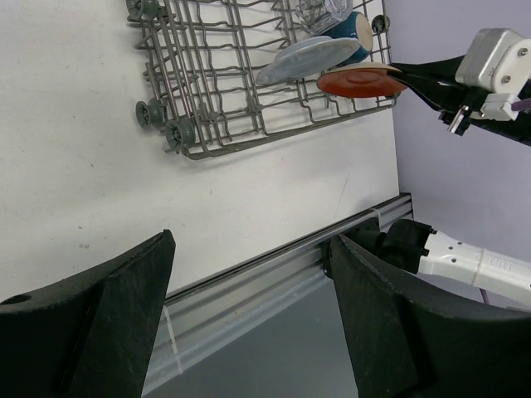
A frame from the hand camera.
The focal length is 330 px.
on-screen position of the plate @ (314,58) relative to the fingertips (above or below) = above
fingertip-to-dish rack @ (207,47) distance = 35.0 centimeters
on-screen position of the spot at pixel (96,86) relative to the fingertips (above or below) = above
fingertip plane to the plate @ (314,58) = 33.3 centimeters
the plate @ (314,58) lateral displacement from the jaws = 6.7 centimeters right
